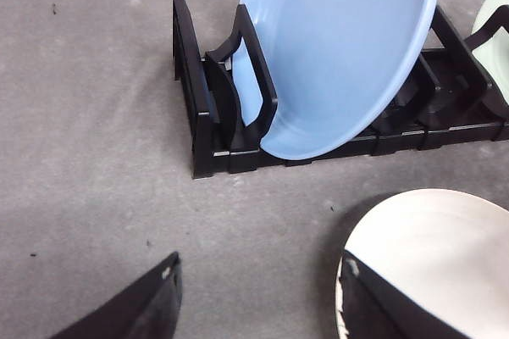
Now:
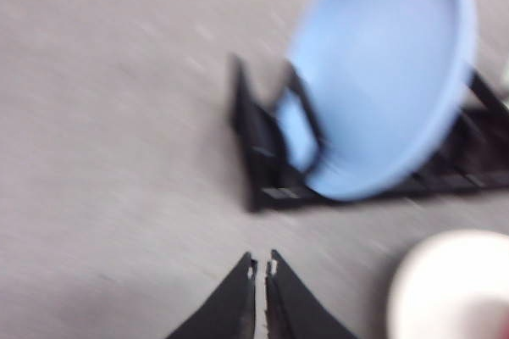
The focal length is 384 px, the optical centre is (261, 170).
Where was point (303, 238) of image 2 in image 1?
[254, 200]
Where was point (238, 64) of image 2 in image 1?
[176, 5]
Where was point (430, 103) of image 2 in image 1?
[386, 57]
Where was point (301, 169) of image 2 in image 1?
[252, 128]
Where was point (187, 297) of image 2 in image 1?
[128, 270]
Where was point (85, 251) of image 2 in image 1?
[10, 225]
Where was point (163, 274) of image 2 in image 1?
[100, 247]
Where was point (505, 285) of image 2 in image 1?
[455, 240]
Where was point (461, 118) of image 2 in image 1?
[421, 67]
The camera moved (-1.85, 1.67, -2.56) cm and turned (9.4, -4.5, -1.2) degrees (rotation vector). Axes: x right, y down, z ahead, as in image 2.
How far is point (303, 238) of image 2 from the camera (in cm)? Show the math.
Match in image 1: (254, 200)
Lens distortion: small
Without the rotation = (254, 200) rotated by (-9.4, 4.5, 1.2) degrees = (283, 265)
Disparity in y = 265 - 238 = 27 px
Pixels from centre = 265 - 170 = 95 px
Depth = (focal length × move down - pixels from centre × move ahead) / disparity = (384 × 1.67 - 95 × (-2.56)) / 27 = (641.28 - (-243.2)) / 27 = 884.48 / 27 = 32.8 cm
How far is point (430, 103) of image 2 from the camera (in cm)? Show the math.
Match in image 1: (386, 57)
Lens distortion: small
Without the rotation = (386, 57) rotated by (-9.4, 4.5, 1.2) degrees = (417, 124)
Disparity in y = 124 - 103 = 21 px
Pixels from centre = 124 - 170 = -46 px
Depth = (focal length × move down - pixels from centre × move ahead) / disparity = (384 × 1.67 - (-46) × (-2.56)) / 21 = (641.28 - 117.76) / 21 = 523.52 / 21 = 24.9 cm
